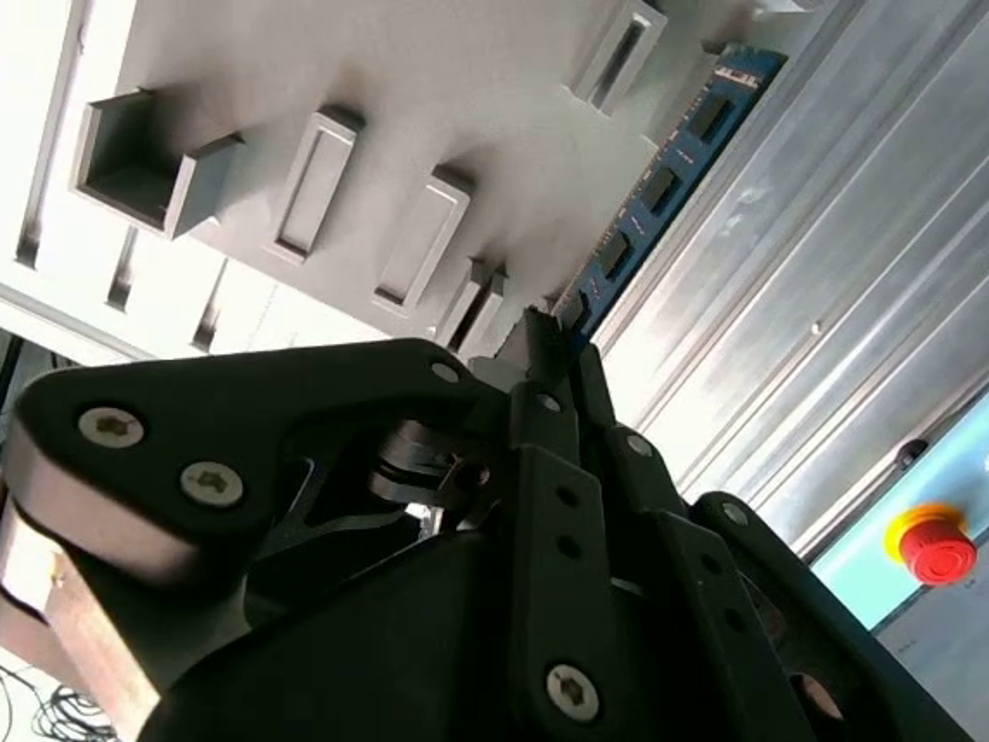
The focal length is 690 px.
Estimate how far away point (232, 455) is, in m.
0.080
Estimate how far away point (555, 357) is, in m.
0.151
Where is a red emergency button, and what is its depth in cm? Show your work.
Location: (941, 554)
Opposite edges: (924, 523), (953, 581)
Size in pixels = √((953 - 924)² + (581 - 523)²) = 65 px
Real size ≈ 2.9 cm
Distance from the camera = focal length × real size / size in pixels = 690 × 2.9 / 65 = 30.8 cm
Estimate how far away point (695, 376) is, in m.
0.317
